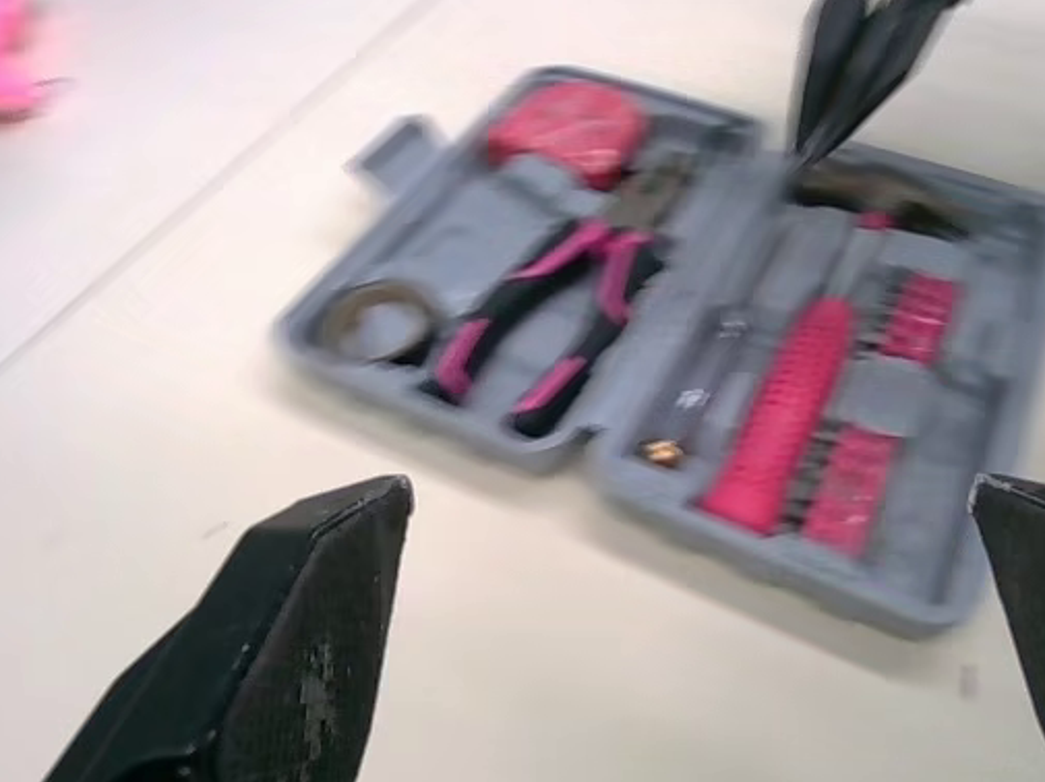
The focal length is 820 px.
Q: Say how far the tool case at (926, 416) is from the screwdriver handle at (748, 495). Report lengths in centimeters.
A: Somewhere around 7.8 centimeters.
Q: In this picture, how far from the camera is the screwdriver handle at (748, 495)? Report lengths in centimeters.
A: Depth: 24.2 centimeters.
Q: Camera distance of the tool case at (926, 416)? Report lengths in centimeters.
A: That's 27.7 centimeters.
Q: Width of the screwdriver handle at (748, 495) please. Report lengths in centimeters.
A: Around 2.0 centimeters across.
